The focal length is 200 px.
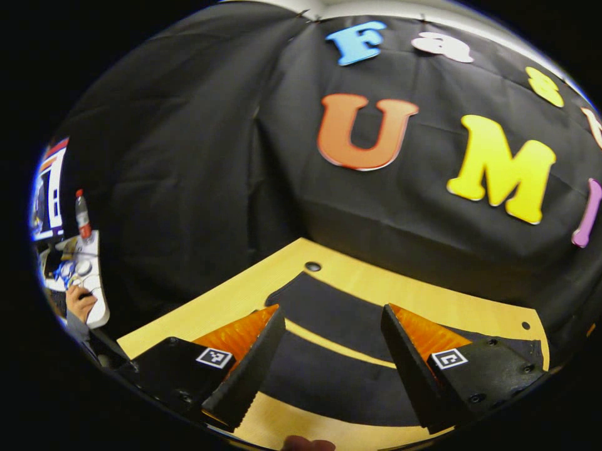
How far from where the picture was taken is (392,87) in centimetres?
42.7

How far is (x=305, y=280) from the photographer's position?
1.649 ft

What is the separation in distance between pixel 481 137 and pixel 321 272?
2.113 ft

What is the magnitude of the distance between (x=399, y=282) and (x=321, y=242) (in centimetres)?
33.0

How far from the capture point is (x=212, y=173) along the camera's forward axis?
2.206ft

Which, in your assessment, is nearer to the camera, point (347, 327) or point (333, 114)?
point (347, 327)

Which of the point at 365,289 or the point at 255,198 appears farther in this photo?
the point at 255,198

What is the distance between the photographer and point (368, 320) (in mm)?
376

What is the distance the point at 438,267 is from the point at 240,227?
75.6cm

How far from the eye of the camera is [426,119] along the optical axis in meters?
0.410

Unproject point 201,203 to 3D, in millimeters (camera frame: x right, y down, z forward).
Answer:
(-385, -95, 700)

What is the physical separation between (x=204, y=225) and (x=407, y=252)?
2.456ft

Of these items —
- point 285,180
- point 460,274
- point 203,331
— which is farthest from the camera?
point 285,180

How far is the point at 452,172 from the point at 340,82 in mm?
500

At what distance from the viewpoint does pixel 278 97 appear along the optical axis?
0.606 meters

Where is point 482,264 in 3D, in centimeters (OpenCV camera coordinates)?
(54.7, 13.9, 41.6)

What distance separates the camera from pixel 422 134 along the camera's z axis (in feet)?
1.417

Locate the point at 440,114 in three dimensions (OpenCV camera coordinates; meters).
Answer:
(0.369, -0.367, 0.378)

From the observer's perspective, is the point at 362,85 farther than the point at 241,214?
No

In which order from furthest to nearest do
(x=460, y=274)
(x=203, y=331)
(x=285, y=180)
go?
(x=285, y=180), (x=460, y=274), (x=203, y=331)

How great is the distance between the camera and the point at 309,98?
1.917 ft

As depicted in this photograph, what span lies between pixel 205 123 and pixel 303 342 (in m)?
0.791

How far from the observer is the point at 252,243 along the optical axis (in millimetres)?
873
